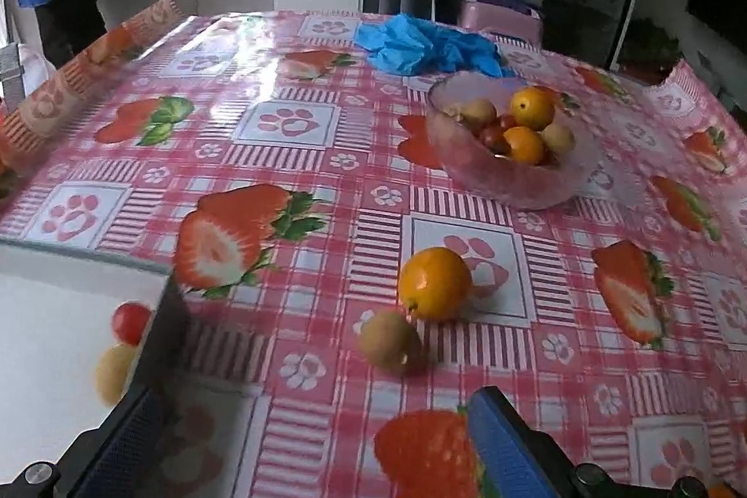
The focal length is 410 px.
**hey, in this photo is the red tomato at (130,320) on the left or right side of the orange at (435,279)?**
Left

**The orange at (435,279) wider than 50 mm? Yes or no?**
No

